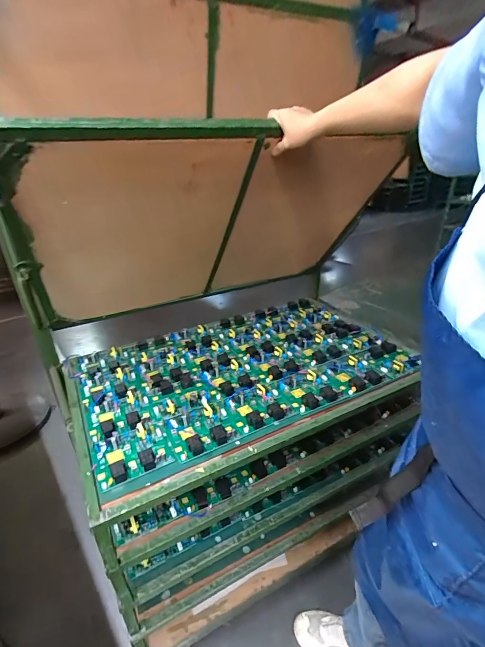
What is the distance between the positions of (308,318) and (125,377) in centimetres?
59.1

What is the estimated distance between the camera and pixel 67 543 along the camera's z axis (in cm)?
101.6

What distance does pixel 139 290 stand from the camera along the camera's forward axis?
886mm

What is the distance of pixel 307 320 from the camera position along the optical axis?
108.0 cm

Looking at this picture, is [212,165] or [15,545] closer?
[212,165]

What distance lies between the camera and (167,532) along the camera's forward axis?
57.8 cm

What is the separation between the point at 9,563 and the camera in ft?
2.952

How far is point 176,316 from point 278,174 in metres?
1.645

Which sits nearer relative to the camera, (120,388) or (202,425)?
(202,425)

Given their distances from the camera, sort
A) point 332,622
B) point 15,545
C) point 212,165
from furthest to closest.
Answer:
point 15,545, point 332,622, point 212,165

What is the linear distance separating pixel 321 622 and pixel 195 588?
1.058 ft

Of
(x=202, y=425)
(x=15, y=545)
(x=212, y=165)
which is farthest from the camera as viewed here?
(x=15, y=545)

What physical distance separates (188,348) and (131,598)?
0.564 m

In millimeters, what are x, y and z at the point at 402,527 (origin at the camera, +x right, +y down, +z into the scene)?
(193, 248, 395)

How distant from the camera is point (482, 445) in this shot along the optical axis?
19.8 centimetres

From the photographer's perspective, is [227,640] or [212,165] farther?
[227,640]

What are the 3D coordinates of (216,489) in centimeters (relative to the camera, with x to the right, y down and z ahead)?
(-5.2, 33.9, 66.1)

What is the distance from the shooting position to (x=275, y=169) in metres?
0.690

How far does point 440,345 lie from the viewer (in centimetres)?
22.5

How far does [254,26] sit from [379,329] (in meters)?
2.004

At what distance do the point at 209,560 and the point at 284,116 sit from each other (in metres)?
0.832

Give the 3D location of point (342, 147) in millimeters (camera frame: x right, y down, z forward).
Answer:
(205, -357, 719)

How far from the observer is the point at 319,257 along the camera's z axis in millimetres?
1086
